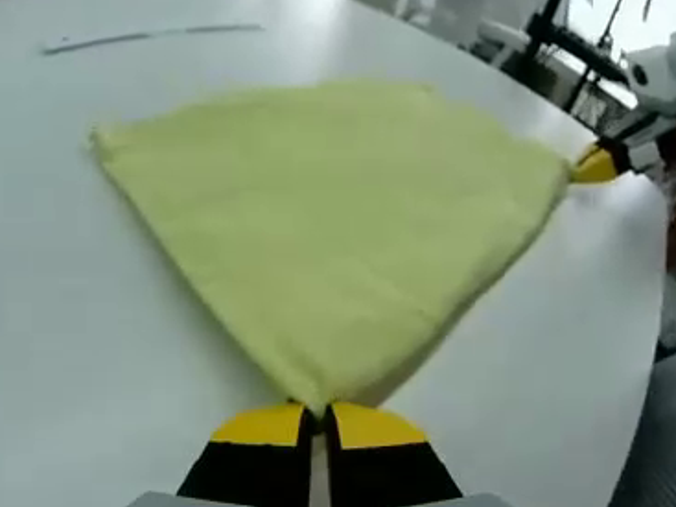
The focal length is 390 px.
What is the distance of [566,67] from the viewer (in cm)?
164.7

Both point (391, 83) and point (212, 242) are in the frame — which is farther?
point (391, 83)

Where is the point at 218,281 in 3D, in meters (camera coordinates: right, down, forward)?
(-0.051, 0.012, 0.160)

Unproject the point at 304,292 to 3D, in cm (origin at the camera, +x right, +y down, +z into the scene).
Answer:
(-1.4, 1.6, 16.3)

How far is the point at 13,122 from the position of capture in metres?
0.200

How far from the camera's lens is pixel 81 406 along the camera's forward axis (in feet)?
0.375

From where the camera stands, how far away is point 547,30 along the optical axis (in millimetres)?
669

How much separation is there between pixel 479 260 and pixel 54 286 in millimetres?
222

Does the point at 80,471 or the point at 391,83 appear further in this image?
the point at 391,83

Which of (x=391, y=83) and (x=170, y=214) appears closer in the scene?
(x=170, y=214)

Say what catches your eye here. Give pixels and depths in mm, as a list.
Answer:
- yellow garment (326, 220): 200 mm

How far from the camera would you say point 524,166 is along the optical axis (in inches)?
13.13

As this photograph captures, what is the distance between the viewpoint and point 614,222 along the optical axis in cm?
33.0

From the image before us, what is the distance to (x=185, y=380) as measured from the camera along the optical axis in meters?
0.136

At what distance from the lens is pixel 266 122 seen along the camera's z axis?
0.259 meters

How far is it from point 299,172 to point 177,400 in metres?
0.145

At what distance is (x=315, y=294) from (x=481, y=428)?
9.4 centimetres

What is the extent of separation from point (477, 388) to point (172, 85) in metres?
0.307
